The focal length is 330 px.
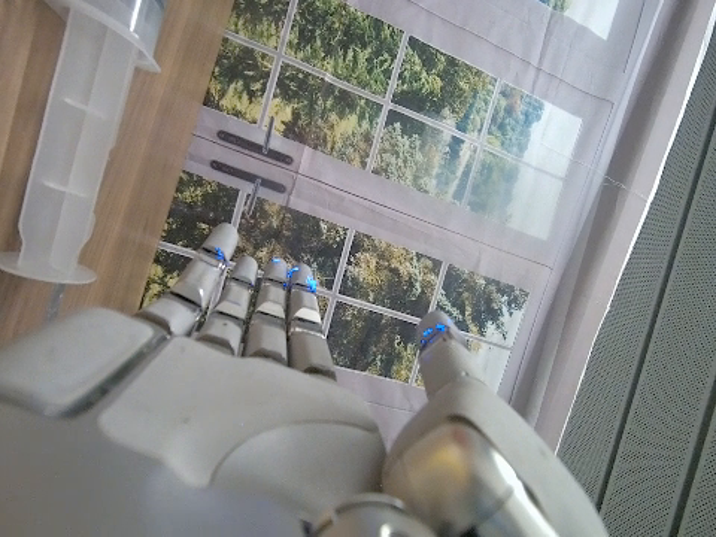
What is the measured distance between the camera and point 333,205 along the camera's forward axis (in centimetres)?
58.9

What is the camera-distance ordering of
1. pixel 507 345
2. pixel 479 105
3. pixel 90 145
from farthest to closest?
pixel 507 345 > pixel 479 105 > pixel 90 145

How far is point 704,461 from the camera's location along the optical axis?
3.504 feet

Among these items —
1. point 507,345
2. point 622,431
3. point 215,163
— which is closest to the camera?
point 215,163

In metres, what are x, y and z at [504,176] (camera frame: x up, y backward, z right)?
(0.162, -0.687, 0.277)

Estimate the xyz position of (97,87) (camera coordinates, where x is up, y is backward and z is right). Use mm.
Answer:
(95, -177, -148)

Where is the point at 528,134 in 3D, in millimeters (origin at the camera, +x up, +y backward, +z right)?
(237, -695, 323)

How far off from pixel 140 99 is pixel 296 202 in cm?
28.6

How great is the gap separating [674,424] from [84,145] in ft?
5.189

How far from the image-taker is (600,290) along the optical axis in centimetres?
74.6

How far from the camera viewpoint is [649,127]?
0.756 m

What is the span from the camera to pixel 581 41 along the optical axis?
0.713m

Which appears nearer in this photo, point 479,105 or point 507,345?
point 479,105

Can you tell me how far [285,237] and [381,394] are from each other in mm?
328

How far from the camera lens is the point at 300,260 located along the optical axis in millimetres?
574

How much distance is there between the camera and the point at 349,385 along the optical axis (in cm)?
61.9

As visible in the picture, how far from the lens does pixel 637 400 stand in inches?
49.20

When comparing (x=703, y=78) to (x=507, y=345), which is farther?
(x=703, y=78)

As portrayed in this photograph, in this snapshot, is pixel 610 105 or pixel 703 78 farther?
pixel 703 78

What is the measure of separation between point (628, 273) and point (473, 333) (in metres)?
1.069

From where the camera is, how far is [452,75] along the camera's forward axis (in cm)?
64.1

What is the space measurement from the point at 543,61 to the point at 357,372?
65.0 centimetres

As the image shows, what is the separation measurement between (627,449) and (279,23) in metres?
1.560
